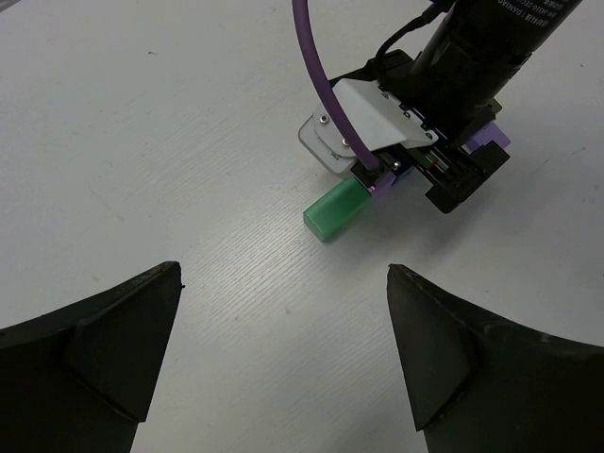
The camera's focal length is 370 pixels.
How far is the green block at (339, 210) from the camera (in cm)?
34.9
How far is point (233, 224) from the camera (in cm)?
37.2
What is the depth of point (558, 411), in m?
0.056
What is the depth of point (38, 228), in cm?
37.9
